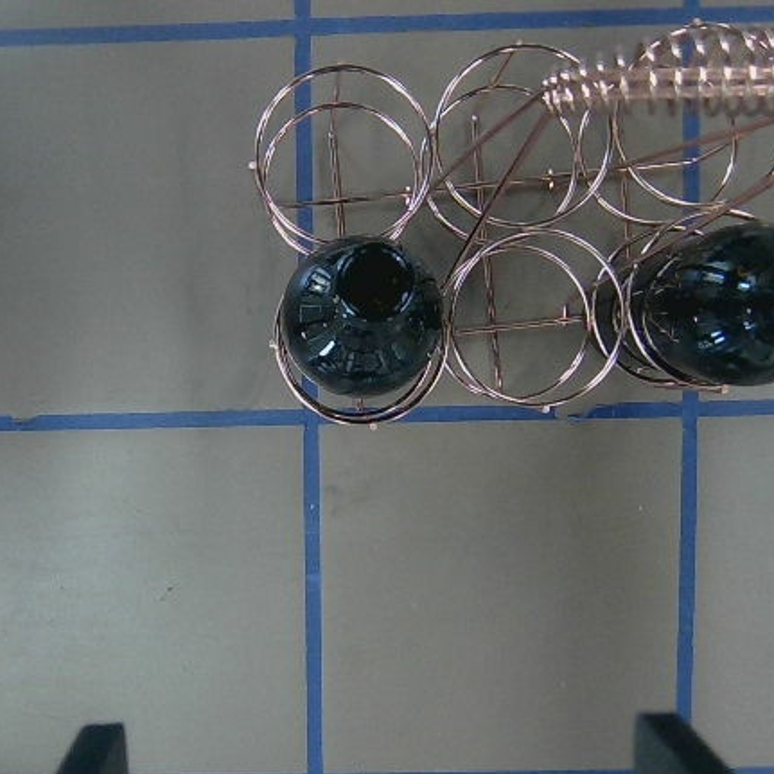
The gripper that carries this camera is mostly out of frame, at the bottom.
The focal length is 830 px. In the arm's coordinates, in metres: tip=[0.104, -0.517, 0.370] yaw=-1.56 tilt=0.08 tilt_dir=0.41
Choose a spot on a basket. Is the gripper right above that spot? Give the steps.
Basket: at (523, 178)
Spot straight below the gripper: (351, 509)
Gap right in the image ≈ 0.107 m
Gap up in the image ≈ 0.206 m
Image right, in the arm's axes = (cos(yaw), sin(yaw)) = (cos(-1.56), sin(-1.56)) = (0.011, -1.000)
Image up, in the arm's axes = (-sin(yaw), cos(yaw)) = (1.000, 0.011)
Move = gap right × image right + gap up × image up = 0.107 × (0.011, -1.000) + 0.206 × (1.000, 0.011) = (0.207, -0.105) m
New position = tip + move = (0.104, -0.517) + (0.207, -0.105) = (0.311, -0.622) m
Distance to move = √(0.207² + (-0.105)²) = 0.232 m
Lined up (within 0.02 m)? 0.232 ≥ 0.02, so no
